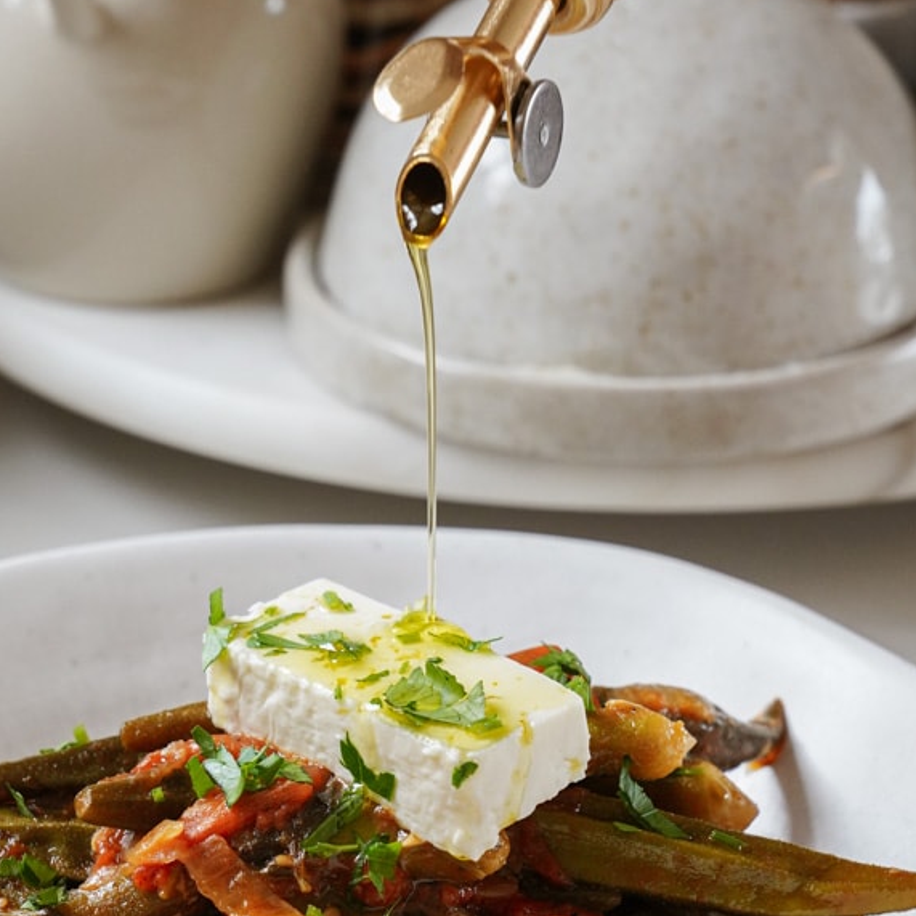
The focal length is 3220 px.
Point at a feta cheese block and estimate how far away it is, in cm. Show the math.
Location: (397, 708)
Edges: (209, 631), (570, 782)
Size in the image = √((570 - 209)² + (782 - 631)²) = 391 px
True size ≈ 7.2 cm
Depth = focal length · true size / size in the image = 3220 · 7.2 / 391 = 59.3 cm
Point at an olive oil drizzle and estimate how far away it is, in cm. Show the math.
Location: (430, 408)
Edges: (422, 243), (433, 620)
Size in the image = √((433 - 422)² + (620 - 243)²) = 377 px
True size ≈ 7.1 cm
Depth = focal length · true size / size in the image = 3220 · 7.1 / 377 = 60.6 cm
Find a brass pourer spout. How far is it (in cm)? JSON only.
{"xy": [491, 64], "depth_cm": 55.8}
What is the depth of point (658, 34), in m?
0.808
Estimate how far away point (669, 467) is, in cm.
80.5
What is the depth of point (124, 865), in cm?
61.3
